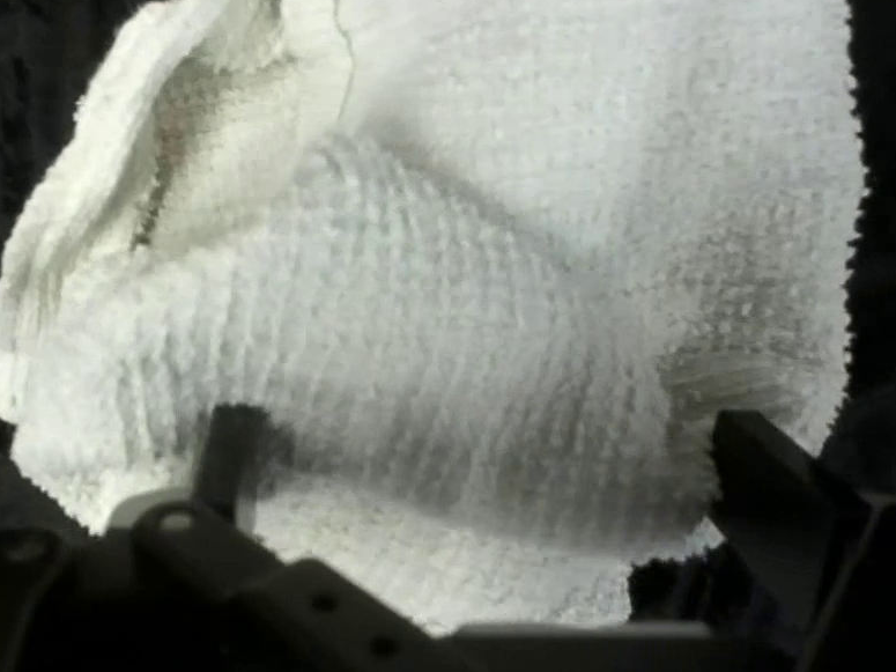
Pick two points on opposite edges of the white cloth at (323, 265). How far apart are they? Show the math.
True size ≈ 17.1 cm
Edges: (4, 265), (844, 265)
Size in the image = 844 − 4 = 840 px
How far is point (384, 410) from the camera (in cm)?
14.7
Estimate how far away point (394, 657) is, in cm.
8.3
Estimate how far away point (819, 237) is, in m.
0.157
